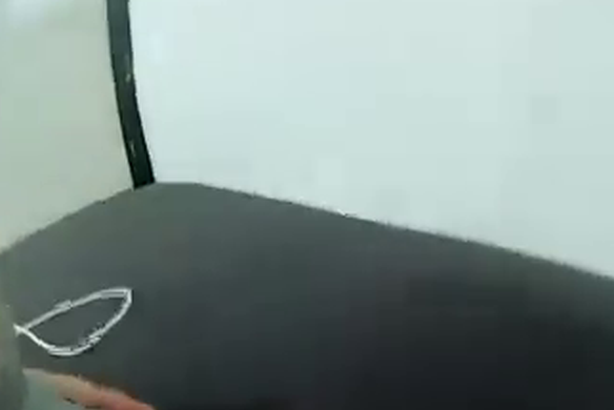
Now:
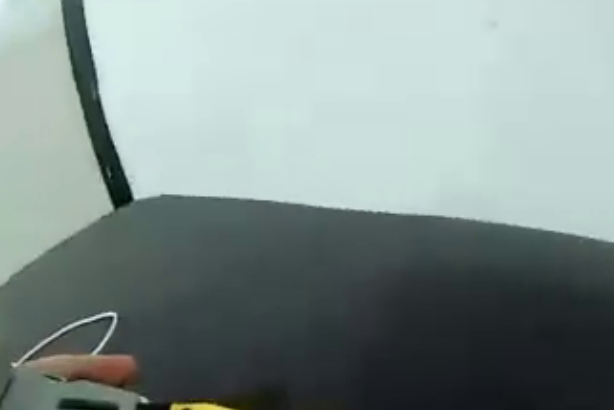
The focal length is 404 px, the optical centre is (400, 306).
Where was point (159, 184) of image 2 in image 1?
[182, 169]
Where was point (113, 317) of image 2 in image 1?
[127, 296]
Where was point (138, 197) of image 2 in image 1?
[159, 180]
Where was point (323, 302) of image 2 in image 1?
[334, 306]
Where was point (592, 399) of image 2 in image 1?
out of view
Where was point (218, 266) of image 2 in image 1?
[233, 258]
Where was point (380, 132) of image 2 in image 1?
[405, 148]
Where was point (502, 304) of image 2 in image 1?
[506, 327]
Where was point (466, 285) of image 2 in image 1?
[473, 305]
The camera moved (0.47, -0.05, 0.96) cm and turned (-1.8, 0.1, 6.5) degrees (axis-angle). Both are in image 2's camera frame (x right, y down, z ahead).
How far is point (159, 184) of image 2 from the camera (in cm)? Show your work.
Match in image 1: (182, 169)
Lens distortion: too large to triangulate
Depth by eye ≈ 61.5 cm
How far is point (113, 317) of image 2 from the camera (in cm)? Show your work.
Match in image 1: (127, 296)
Lens distortion: too large to triangulate
Depth by eye ≈ 28.1 cm
